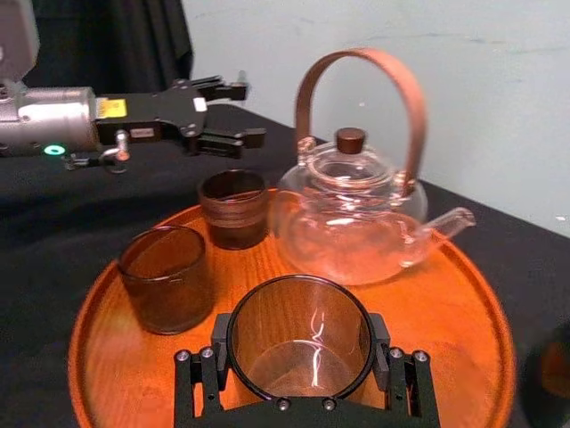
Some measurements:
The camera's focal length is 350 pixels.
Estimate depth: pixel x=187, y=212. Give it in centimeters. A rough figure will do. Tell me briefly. 40 centimetres from the camera.
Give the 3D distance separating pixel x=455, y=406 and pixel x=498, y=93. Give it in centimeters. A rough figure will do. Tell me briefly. Roughly 34 centimetres in a straight line.
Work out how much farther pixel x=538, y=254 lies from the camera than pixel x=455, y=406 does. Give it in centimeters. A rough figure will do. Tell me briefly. Looks like 13 centimetres.
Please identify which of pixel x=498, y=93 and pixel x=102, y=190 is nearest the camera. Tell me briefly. Pixel x=498, y=93, by the look of it.
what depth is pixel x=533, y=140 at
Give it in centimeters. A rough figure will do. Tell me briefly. It's about 38 centimetres away.
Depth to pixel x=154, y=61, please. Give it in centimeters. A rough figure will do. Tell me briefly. It's 89 centimetres away.
